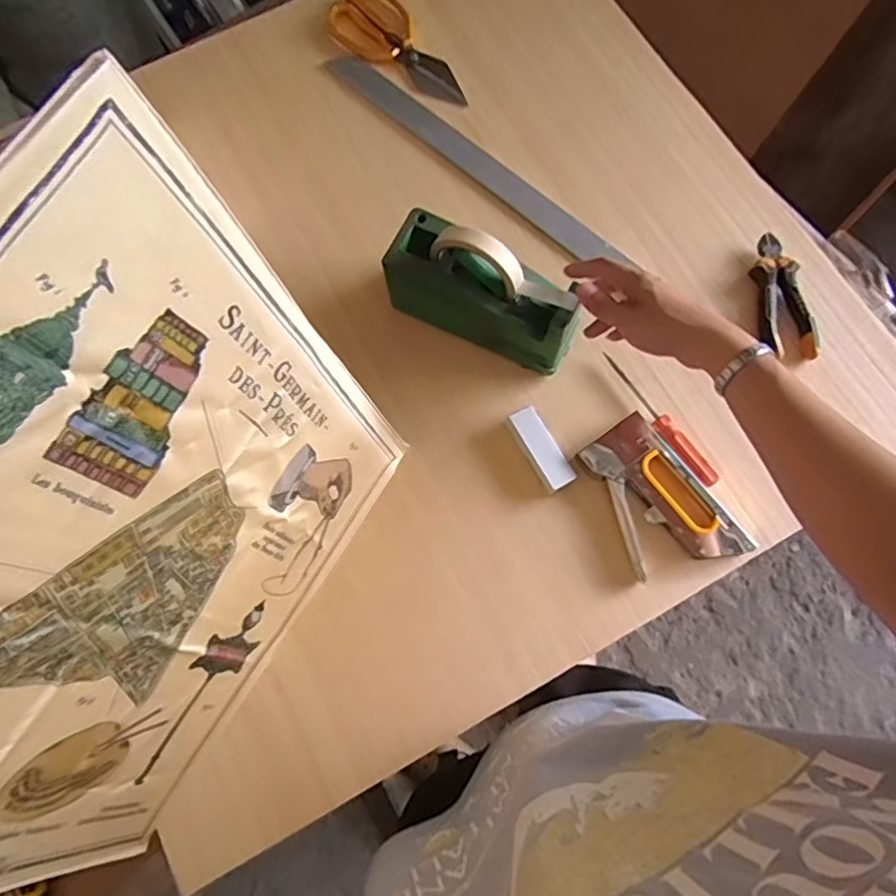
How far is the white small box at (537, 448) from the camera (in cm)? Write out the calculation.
Edges: (517, 410), (565, 487)
Real span parallel to the image plane ≈ 9.4 cm
Apparent span = √((565 - 517)² + (487 - 410)²) = 91 px
Focal length ≈ 620 px
Distance from the camera = focal length · real span / apparent span = 620 · 9.4 / 91 = 64.0 cm
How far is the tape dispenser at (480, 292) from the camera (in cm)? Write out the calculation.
Edges: (388, 248), (575, 333)
Real span parallel to the image plane ≈ 21.6 cm
Apparent span = √((575 - 388)² + (333 - 248)²) = 205 px
Distance from the camera = focal length · real span / apparent span = 620 · 21.6 / 205 = 65.3 cm
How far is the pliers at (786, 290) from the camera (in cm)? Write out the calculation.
Edges: (768, 231), (804, 360)
Real span parallel to the image plane ≈ 15.0 cm
Apparent span = √((804 - 768)² + (360 - 231)²) = 134 px
Distance from the camera = focal length · real span / apparent span = 620 · 15.0 / 134 = 69.4 cm
